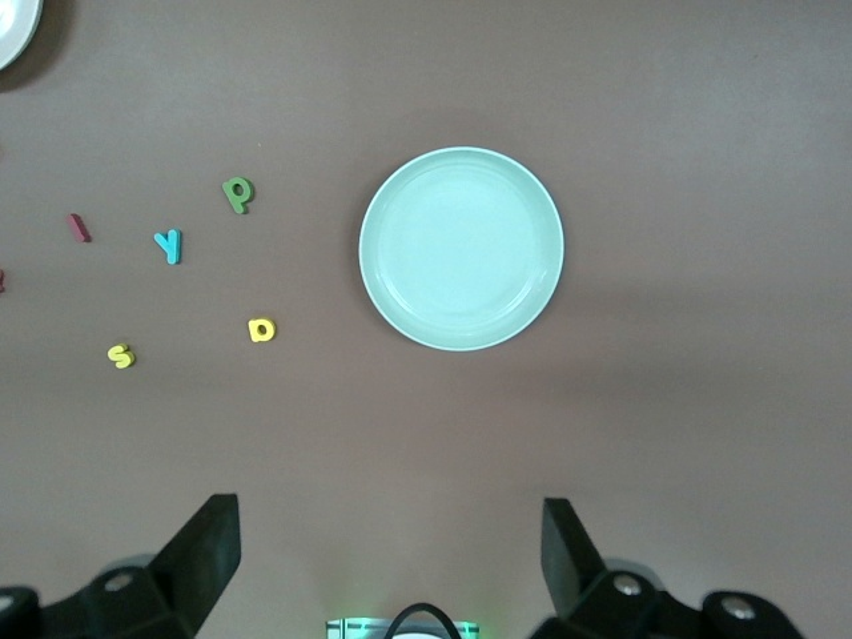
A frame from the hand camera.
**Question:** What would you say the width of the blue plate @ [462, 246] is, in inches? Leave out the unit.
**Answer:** 7.8

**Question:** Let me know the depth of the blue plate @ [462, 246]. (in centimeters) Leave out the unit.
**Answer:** 51.7

